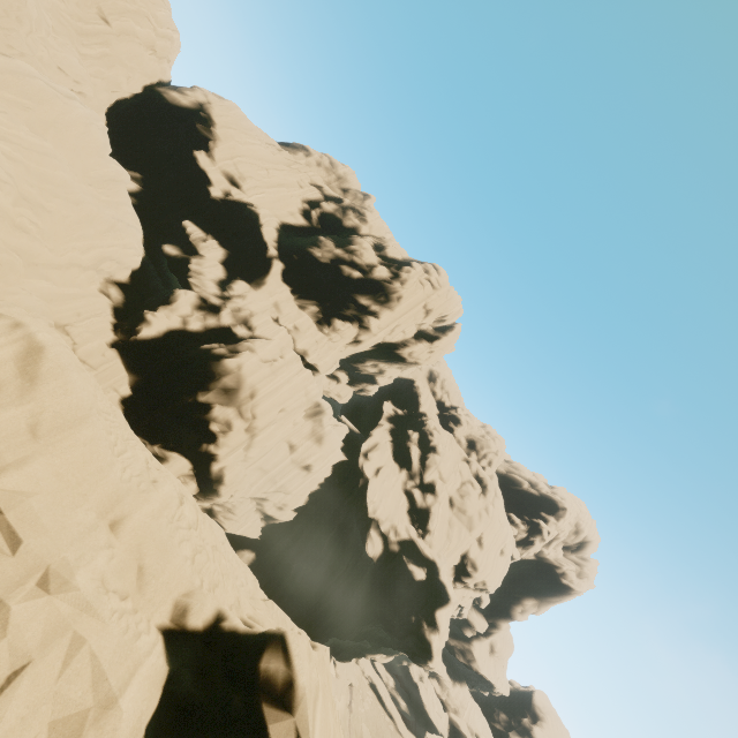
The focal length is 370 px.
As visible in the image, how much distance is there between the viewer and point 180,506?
7.51 meters

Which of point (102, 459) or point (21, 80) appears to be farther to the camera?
point (21, 80)

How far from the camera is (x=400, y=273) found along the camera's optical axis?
39031 mm

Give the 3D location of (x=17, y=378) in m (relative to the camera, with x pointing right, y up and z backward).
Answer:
(-5.77, -0.16, -6.06)

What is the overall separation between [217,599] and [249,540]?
32.1m

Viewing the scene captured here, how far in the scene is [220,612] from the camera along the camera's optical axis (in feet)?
21.6

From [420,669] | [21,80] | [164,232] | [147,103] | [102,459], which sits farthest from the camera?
[420,669]

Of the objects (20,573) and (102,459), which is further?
(102,459)

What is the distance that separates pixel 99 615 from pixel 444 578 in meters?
37.3

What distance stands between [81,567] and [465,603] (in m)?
52.6

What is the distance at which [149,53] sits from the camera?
1441 inches

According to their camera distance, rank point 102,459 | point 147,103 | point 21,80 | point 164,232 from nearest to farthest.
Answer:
1. point 102,459
2. point 21,80
3. point 164,232
4. point 147,103

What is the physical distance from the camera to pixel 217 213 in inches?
1454

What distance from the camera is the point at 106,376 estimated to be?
89.0 ft

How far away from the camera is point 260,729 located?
4.97 metres

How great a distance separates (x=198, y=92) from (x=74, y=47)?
35.3 feet

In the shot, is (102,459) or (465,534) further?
(465,534)

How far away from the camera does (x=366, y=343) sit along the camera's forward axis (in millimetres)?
39344

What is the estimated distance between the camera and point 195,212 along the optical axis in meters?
36.6

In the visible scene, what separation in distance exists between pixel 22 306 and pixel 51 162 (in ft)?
31.7

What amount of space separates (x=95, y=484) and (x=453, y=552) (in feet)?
144

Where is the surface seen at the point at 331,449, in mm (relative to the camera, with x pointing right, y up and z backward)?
(-3821, -8172, -37625)

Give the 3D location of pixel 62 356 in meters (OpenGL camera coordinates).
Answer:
(-5.37, 0.21, -6.48)
